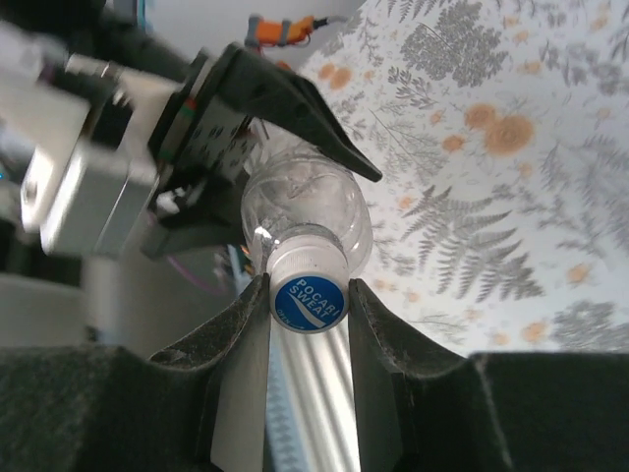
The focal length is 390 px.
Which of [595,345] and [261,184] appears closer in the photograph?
[261,184]

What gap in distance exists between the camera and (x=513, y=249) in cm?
34.6

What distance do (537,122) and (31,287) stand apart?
1.749 metres

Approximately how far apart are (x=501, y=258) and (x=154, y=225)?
0.973ft

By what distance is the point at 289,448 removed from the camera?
0.229 feet

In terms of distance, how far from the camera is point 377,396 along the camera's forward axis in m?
0.032

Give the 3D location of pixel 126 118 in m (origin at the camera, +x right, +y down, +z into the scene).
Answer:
(-0.059, -0.036, 0.119)

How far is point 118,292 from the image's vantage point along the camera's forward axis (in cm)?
78.6

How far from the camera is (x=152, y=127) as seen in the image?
166mm

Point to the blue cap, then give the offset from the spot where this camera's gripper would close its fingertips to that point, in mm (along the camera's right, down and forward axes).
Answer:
(308,300), offset (-1, 0, -35)

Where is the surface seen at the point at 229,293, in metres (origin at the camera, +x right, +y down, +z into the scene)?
(-0.128, 0.087, 0.570)

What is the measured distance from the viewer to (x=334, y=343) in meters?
0.083

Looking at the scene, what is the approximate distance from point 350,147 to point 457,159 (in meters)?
0.231

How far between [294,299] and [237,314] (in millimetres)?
21

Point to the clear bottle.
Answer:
(305,211)

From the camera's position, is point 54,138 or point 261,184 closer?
point 54,138

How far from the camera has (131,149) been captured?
0.128m

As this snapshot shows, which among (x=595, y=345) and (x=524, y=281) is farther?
(x=524, y=281)

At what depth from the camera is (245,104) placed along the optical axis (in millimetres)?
163
